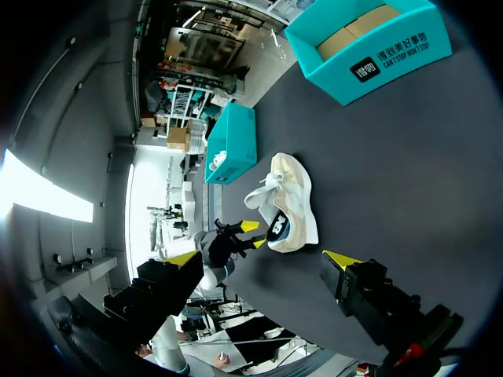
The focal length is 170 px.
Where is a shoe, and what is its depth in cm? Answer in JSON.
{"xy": [281, 200], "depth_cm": 38.6}
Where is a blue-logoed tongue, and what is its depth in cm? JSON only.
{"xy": [278, 231], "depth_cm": 38.4}
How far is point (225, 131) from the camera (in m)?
0.911
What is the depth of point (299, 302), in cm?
41.7
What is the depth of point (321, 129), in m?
0.401
